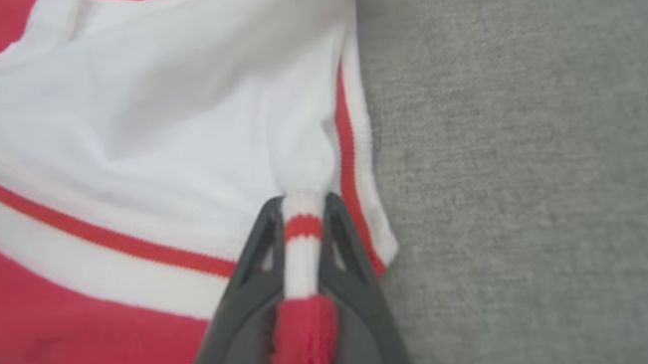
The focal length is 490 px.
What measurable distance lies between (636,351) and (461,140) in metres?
0.05

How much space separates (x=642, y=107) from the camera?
0.10 meters

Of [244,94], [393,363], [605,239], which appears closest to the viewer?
[393,363]

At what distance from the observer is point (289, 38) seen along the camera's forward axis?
0.11 metres

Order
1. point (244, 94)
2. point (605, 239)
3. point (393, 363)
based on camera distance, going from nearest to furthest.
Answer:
point (393, 363), point (605, 239), point (244, 94)

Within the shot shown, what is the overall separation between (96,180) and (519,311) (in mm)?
91

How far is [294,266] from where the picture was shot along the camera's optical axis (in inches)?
3.10

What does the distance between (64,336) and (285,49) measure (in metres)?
0.08

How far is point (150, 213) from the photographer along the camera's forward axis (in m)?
0.11

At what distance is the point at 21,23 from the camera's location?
0.536 feet

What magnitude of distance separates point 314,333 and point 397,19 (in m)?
0.09

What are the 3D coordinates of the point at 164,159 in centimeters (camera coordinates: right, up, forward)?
(-3.7, 0.5, 11.2)

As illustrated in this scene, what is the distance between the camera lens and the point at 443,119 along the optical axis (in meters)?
0.11

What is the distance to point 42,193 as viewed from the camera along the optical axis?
0.370 ft

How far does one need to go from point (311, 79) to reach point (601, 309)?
0.07 meters

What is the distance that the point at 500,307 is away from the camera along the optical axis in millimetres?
90

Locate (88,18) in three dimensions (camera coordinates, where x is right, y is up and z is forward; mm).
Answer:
(-74, 51, 145)

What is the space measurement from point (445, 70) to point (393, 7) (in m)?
0.03

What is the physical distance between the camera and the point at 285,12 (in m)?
0.11

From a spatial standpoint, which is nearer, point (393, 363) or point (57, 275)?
point (393, 363)

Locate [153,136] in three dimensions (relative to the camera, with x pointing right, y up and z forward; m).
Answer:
(-0.041, 0.011, 0.114)

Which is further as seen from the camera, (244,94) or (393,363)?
(244,94)

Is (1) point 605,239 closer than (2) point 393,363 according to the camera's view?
No
